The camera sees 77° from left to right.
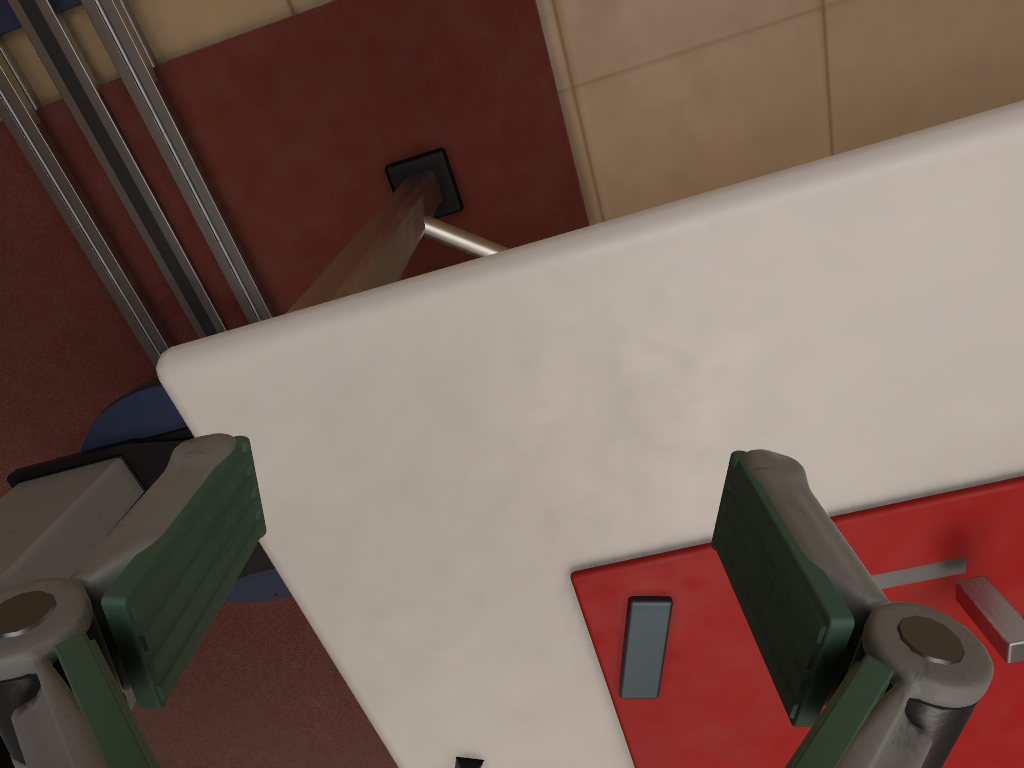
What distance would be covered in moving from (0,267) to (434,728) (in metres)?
1.08

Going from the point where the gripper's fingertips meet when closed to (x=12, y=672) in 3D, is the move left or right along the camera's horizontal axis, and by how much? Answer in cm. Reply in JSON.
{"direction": "left", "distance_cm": 5.8}

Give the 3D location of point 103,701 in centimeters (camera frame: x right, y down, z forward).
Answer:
(-4.8, 3.8, 7.6)

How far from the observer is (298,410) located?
379 millimetres

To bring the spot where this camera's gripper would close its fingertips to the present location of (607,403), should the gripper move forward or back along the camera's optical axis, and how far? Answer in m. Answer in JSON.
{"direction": "forward", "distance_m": 0.240}

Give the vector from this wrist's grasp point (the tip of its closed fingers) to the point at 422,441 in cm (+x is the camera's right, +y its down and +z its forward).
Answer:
(-5.0, 1.3, 25.4)

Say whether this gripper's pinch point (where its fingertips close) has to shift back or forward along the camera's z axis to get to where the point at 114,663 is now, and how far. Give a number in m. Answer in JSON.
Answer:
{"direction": "back", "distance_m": 0.035}

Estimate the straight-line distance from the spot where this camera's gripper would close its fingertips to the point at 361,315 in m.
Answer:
0.24

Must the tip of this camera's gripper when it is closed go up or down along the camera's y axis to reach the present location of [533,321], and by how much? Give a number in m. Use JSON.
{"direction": "up", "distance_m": 0.057}

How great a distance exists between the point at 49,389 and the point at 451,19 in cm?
97.0

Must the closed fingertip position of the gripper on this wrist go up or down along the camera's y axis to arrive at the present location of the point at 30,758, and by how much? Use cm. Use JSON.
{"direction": "down", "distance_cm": 2.3}

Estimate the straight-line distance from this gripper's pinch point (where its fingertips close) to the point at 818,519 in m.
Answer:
0.06

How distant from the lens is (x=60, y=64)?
918 millimetres

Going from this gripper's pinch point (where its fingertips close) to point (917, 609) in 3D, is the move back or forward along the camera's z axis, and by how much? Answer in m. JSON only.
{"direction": "back", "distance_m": 0.044}

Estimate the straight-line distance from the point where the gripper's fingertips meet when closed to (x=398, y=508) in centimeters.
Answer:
29.2

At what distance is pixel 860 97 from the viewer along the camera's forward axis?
0.95 metres

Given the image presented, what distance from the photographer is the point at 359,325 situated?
0.35m

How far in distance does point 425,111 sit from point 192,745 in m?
1.68

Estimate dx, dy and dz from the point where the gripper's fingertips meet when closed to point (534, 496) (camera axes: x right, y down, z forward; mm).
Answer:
(19, 50, 272)

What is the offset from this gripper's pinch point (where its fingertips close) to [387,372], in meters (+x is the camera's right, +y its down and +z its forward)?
(-0.067, -0.029, 0.233)
